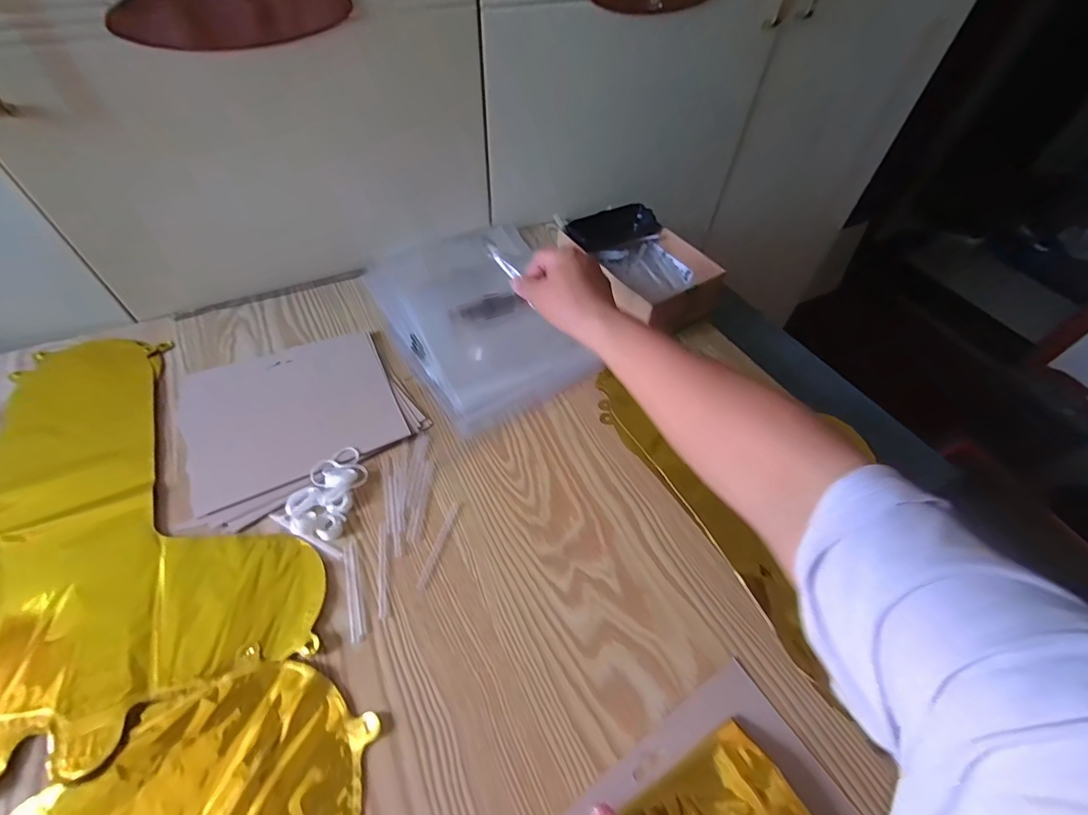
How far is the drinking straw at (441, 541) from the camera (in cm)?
39.7
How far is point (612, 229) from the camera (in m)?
0.579
